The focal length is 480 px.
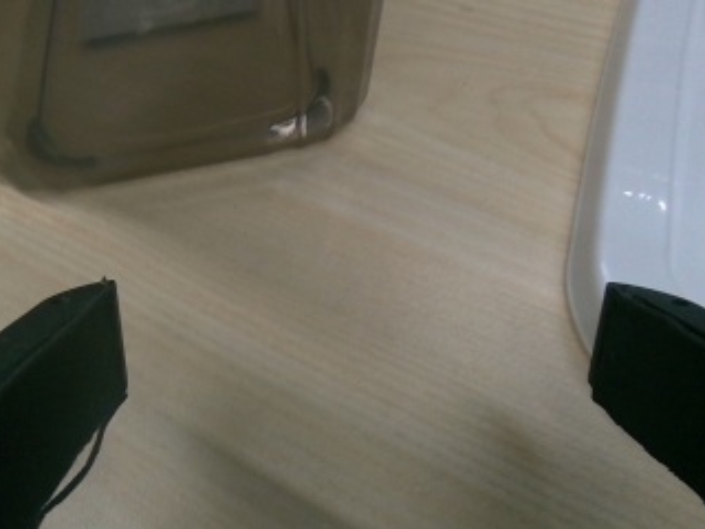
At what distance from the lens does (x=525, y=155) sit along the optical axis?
0.507 feet

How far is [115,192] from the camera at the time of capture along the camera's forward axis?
0.475ft

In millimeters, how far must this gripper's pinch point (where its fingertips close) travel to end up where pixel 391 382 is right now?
26

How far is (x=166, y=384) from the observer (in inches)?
4.61

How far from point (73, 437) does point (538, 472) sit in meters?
0.096

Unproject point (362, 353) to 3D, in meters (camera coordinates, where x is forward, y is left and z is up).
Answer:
(0.122, -0.002, -0.023)

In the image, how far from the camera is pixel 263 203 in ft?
0.472

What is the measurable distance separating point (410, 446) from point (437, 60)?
13.2 cm

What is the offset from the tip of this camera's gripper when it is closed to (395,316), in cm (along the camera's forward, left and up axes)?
(1.5, -1.2, -0.7)

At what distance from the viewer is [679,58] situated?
0.170 meters

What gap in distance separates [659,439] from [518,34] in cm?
15.5

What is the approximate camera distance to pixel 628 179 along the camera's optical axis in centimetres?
13.7

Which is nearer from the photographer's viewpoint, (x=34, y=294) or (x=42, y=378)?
(x=42, y=378)

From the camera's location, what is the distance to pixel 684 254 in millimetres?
134

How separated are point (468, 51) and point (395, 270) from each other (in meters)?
0.094

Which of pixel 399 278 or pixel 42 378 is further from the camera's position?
pixel 399 278

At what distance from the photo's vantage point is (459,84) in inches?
6.66

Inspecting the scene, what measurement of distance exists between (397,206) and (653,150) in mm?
74

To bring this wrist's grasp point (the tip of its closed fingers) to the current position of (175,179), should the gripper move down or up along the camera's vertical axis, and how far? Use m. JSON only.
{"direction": "up", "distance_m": 0.033}

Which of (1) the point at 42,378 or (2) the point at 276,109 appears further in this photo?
(2) the point at 276,109

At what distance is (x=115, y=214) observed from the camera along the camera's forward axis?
5.55 inches

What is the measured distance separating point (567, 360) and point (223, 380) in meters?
0.086

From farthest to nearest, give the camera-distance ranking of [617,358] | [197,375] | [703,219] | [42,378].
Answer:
[703,219], [197,375], [617,358], [42,378]

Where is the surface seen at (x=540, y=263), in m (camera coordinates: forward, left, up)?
(0.136, -0.051, 0.000)

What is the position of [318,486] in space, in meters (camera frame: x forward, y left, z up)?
(0.108, 0.008, -0.050)

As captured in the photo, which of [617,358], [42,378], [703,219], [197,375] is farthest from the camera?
[703,219]

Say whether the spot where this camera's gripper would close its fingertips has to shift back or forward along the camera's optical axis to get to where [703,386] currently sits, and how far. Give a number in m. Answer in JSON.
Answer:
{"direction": "back", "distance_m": 0.044}
